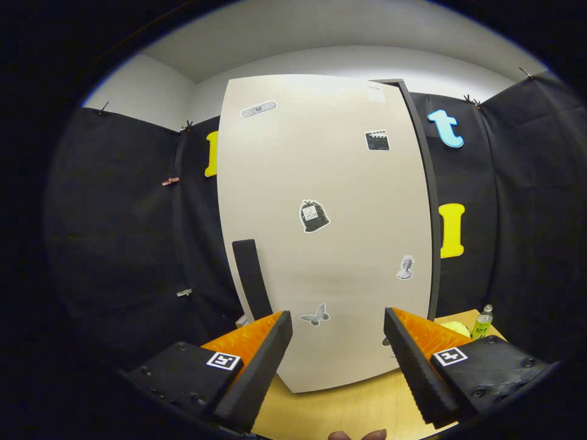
How much further from the lens than the point at <259, 328> is the point at <191, 263>? Give it in cm. Return JSON.
Answer:
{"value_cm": 76.5}
Looking at this photo, is the point at <436, 330> farther from the camera than the point at <208, 296>? Return JSON.
Answer:
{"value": false}
What's the 3D distance the point at <457, 201> to the point at <200, 132>? Give it in cm. Return JSON.
Answer:
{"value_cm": 133.8}
Is it the case that the point at <458, 150> lies farther from the camera than the point at <200, 132>? Return JSON.
Answer:
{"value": false}
depth of the point at <457, 201>
Give it in cm. Return JSON.
Answer:
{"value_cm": 63.1}
